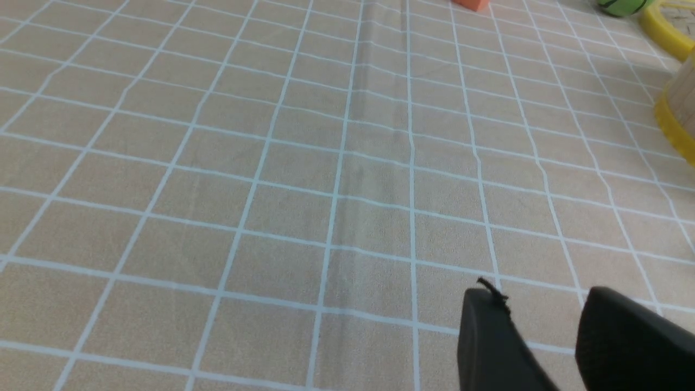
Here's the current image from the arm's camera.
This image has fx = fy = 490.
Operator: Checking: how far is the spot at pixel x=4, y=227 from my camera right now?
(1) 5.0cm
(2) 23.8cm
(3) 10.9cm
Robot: 2
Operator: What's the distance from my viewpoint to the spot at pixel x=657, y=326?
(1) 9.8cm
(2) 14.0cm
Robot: 1
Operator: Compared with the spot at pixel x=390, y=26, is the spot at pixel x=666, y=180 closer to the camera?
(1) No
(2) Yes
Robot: 2
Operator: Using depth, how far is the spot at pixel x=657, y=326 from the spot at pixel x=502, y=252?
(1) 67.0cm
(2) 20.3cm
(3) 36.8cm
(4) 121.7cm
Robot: 2
